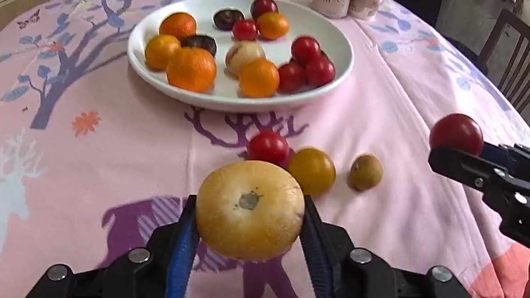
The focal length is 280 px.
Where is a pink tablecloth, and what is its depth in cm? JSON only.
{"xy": [25, 117], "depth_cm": 23.2}
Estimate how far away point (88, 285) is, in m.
0.063
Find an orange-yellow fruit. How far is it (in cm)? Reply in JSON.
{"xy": [311, 171], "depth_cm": 18.4}
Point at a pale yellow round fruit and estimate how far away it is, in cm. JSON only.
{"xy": [250, 209], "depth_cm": 9.6}
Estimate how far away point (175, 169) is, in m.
0.210
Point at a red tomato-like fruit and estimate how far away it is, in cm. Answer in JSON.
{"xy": [267, 148], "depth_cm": 20.3}
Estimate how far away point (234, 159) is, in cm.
22.1
